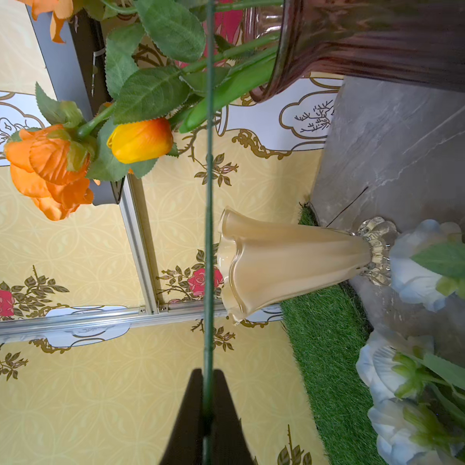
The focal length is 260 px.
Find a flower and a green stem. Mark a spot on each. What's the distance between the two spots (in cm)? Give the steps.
Flower: at (141, 141), depth ~ 17.1 cm
Green stem: at (105, 113), depth ~ 19.7 cm
Difference across the image ~ 4.4 cm
Depth difference = 19.7 - 17.1 = 2.6 cm
Distance = sqrt(difference across the image**2 + depth difference**2) = sqrt(4.4**2 + 2.6**2) = 5.1 cm
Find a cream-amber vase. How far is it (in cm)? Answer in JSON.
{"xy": [278, 262], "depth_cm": 30.8}
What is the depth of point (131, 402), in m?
0.677
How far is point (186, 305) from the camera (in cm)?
82.1
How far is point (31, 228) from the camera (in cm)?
59.4
